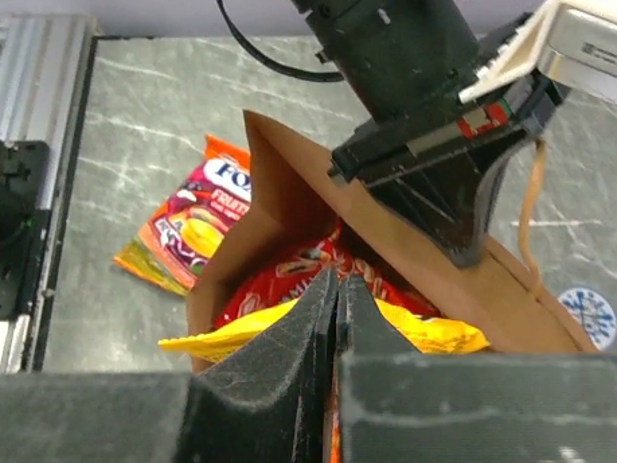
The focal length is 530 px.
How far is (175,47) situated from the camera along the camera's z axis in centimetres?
68.0

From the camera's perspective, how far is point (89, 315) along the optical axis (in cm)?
54.0

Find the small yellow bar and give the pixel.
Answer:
(426, 333)

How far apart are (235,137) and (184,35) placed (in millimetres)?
206

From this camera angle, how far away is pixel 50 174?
602 millimetres

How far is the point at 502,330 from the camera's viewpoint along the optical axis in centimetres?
28.7

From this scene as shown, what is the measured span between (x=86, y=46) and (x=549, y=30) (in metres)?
0.656

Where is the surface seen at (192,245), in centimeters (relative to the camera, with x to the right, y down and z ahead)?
(-11.4, 1.4, 54.2)

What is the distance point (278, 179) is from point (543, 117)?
0.160 metres

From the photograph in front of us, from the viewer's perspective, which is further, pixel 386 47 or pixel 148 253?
pixel 148 253

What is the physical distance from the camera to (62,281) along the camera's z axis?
1.820ft

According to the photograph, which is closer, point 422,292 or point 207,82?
point 422,292

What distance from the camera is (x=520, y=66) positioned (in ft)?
0.565

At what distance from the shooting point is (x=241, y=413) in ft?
0.143

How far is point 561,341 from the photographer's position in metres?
0.271

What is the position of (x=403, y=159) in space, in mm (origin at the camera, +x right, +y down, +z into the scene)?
(43, -32, 235)

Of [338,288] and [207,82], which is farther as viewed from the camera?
[207,82]

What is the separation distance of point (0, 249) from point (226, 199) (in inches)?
8.93
